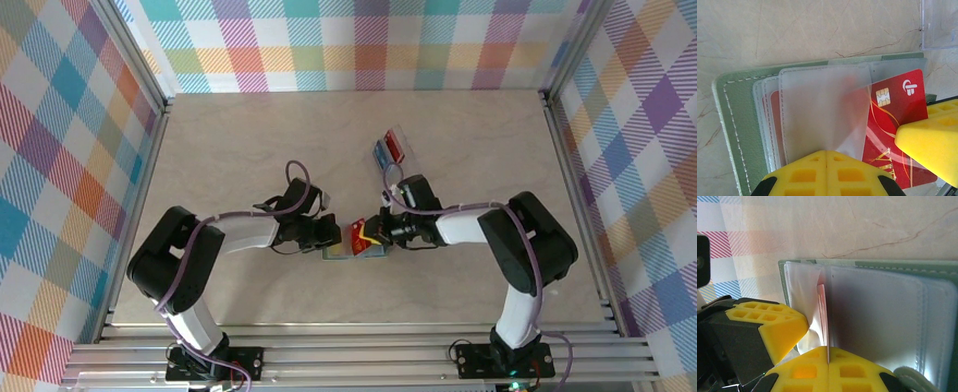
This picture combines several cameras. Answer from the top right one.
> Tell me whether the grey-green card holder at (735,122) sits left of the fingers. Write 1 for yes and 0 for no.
1
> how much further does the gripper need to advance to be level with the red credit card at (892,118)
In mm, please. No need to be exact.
Approximately 20 mm.
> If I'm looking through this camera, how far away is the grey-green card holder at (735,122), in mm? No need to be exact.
Roughly 68 mm.
